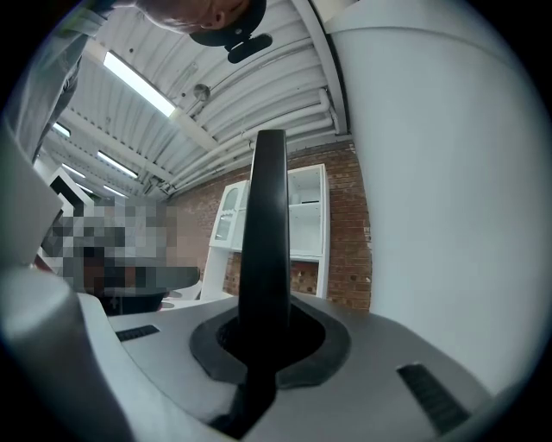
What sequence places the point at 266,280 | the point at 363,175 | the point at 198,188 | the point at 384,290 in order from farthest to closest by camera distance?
the point at 198,188
the point at 363,175
the point at 384,290
the point at 266,280

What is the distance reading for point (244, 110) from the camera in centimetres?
137.7

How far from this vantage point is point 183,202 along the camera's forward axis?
2597 mm

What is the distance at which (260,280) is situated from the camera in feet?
0.22

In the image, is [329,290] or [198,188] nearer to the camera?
[329,290]

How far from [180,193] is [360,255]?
152.15 inches

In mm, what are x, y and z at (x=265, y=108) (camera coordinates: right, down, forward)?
(-133, -1420, 1331)

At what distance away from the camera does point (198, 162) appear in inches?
72.23

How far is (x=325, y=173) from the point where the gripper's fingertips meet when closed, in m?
0.94

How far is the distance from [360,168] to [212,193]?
6.936ft

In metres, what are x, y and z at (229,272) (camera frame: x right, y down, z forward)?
(-0.492, 0.545, 1.304)

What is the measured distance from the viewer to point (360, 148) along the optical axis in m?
0.91

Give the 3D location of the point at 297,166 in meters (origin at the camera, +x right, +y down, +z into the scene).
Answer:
(0.251, -0.627, 1.400)

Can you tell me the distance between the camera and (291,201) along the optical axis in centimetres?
94.9

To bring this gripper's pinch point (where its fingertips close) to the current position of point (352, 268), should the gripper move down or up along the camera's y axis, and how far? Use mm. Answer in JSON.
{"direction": "down", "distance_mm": 279}

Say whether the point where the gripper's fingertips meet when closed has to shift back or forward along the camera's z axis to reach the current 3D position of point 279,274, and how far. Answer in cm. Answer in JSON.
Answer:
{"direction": "back", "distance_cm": 3.8}

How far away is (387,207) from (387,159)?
0.23m

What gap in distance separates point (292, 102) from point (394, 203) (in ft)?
5.13

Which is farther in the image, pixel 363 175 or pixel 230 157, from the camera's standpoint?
pixel 230 157

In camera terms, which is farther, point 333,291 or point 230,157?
point 230,157

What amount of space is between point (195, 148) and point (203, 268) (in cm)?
213.0

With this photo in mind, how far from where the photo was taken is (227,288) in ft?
4.08

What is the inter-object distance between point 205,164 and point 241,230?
1.63 metres

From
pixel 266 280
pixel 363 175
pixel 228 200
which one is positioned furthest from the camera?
pixel 228 200

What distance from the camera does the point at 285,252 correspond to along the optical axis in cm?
7.2

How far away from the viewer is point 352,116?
94.9 centimetres

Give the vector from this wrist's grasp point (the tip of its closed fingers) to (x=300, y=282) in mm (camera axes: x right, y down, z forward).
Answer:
(200, 424, 847)
